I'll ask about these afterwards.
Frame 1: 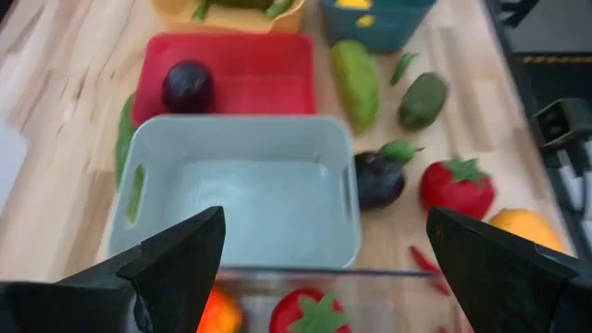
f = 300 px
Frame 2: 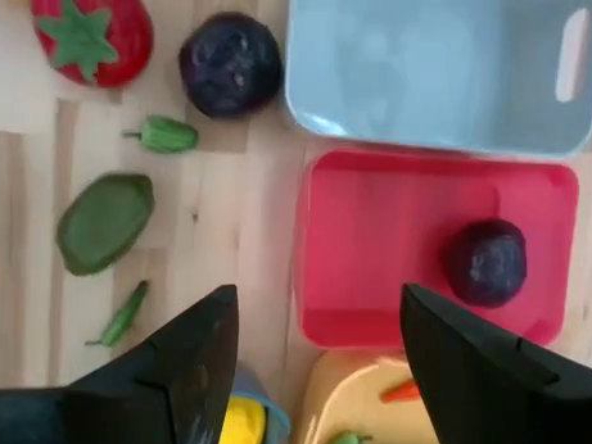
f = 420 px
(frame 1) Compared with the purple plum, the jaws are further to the right in the image.
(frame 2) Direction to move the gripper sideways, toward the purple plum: right.
